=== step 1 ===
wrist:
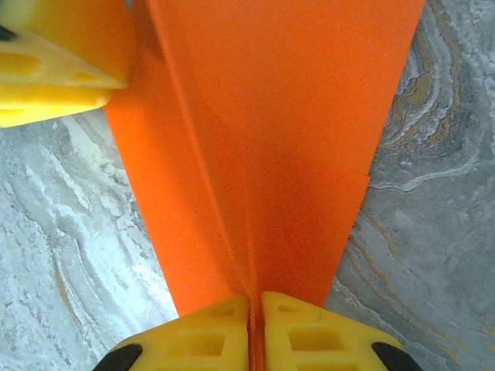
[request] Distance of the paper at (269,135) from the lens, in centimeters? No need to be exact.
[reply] 10 centimetres
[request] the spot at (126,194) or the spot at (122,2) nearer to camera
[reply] the spot at (122,2)
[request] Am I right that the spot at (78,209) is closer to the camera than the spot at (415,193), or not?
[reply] nope
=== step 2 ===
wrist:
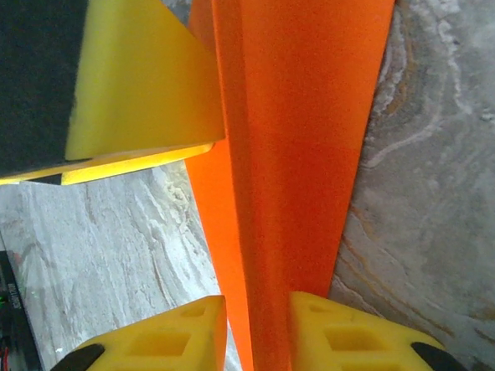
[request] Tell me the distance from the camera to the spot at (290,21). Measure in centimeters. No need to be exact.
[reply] 10 centimetres
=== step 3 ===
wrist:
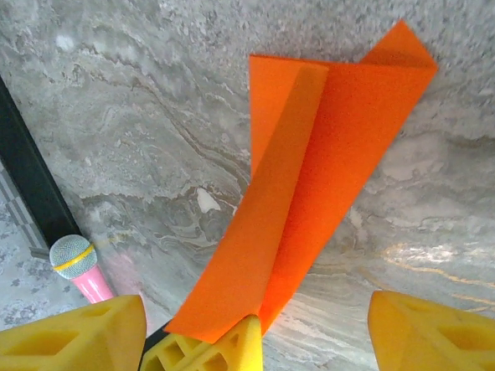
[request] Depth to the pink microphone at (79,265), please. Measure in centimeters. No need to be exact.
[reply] 41 centimetres
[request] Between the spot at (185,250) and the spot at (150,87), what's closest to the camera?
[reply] the spot at (150,87)
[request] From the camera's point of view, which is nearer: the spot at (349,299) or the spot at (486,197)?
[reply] the spot at (486,197)
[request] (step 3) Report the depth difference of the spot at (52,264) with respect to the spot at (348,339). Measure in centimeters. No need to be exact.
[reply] 23 centimetres
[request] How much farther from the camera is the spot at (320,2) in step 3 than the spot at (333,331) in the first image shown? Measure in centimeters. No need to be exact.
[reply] 5 centimetres
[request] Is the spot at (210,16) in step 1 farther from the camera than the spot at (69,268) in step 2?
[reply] nope
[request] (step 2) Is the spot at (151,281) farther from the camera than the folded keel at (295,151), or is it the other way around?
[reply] the spot at (151,281)
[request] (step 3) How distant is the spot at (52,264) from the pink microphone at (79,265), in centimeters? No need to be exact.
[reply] 3 centimetres
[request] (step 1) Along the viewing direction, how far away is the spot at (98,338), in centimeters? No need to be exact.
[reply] 11 centimetres
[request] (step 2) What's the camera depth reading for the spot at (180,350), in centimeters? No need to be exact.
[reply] 7 centimetres
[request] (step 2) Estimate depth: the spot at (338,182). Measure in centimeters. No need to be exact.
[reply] 9 centimetres
